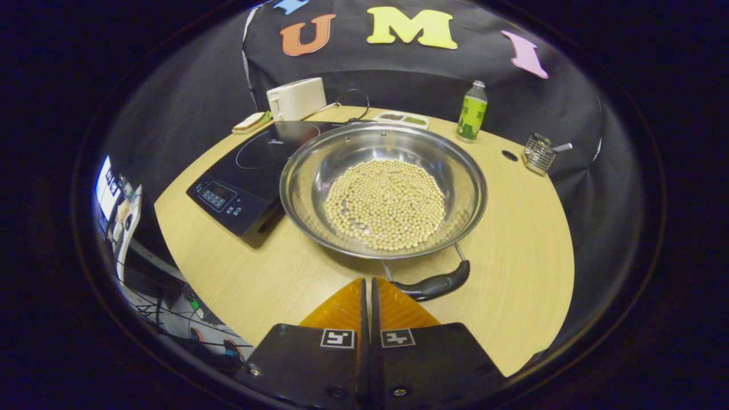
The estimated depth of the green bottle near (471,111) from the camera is 0.343m.
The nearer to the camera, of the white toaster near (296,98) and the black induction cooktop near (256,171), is the black induction cooktop.
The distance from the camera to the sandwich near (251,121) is 0.511m.
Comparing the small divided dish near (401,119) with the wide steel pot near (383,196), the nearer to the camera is the wide steel pot.
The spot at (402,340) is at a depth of 0.060m.
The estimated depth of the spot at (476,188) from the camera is 0.210m.
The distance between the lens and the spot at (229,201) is 0.223m.
